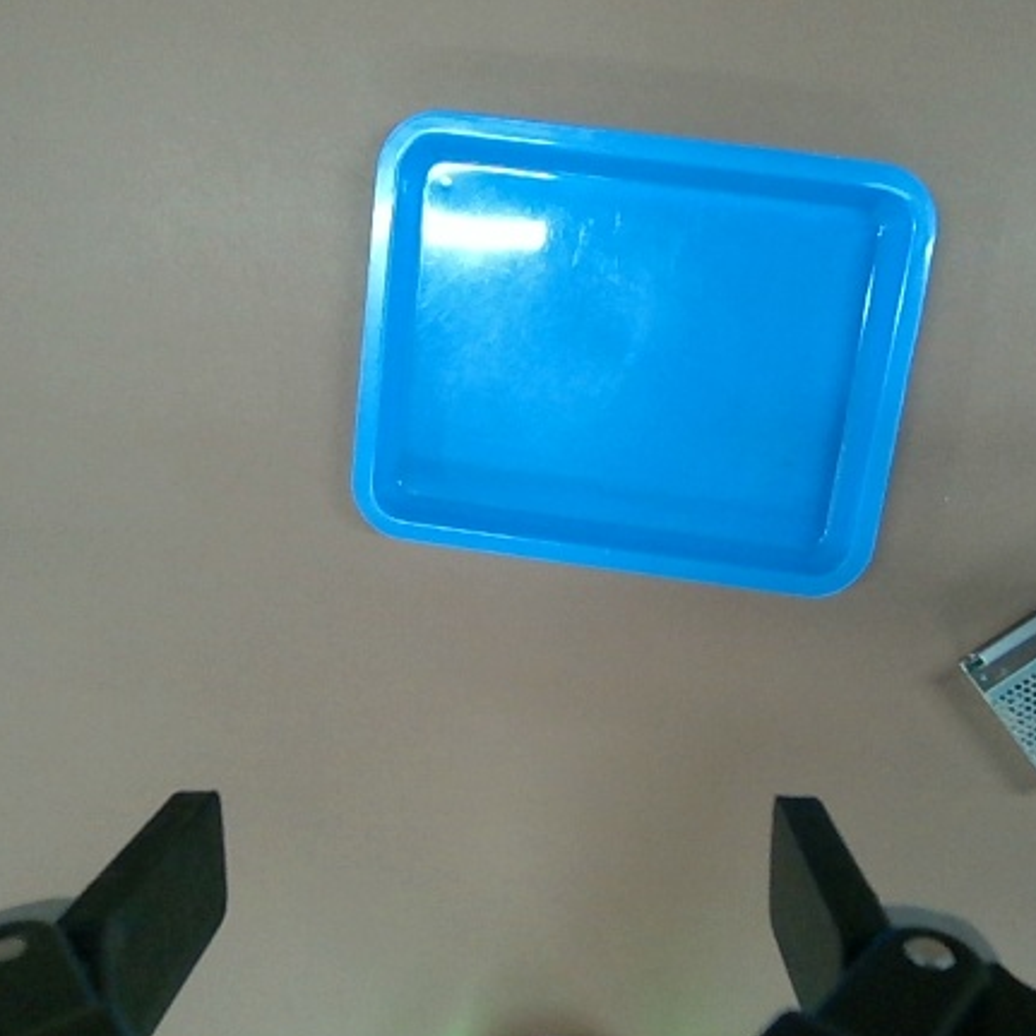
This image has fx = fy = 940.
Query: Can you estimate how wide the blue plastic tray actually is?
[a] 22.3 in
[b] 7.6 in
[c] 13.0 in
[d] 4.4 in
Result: [c]
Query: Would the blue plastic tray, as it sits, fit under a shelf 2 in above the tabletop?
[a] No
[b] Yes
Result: [b]
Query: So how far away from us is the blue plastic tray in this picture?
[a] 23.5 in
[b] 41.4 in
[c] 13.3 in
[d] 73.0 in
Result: [a]
